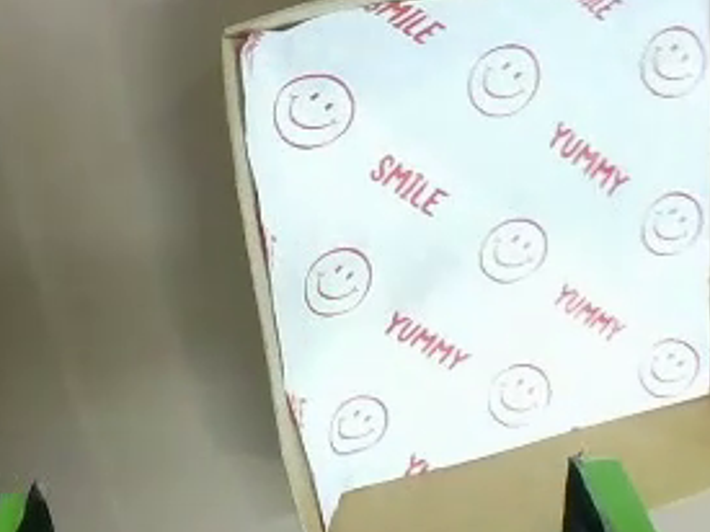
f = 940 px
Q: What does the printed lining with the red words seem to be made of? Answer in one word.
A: Paper
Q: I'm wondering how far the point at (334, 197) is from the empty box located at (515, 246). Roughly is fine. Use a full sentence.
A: The empty box located at (515, 246) and the point at (334, 197) sit about 49 mm from each other.
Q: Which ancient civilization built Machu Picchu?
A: The Inca built Machu Picchu in the 15th century.
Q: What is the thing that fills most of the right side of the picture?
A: It's an open box lined with printed paper.
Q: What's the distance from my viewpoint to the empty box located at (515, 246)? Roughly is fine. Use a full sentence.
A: From the viewpoint of this photo, the empty box located at (515, 246) is 234 mm away.
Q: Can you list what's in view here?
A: There's an open cardboard box, a printed paper liner inside it, a plain greyish-beige surface, and two green and black gripper tips at the bottom edge.
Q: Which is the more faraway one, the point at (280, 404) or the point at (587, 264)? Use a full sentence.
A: Given the point at (280, 404) and the point at (587, 264), the farther one from the lens is the point at (587, 264).
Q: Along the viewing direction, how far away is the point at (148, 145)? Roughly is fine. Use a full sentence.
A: The z-distance from the camera to the point at (148, 145) is 205 mm.
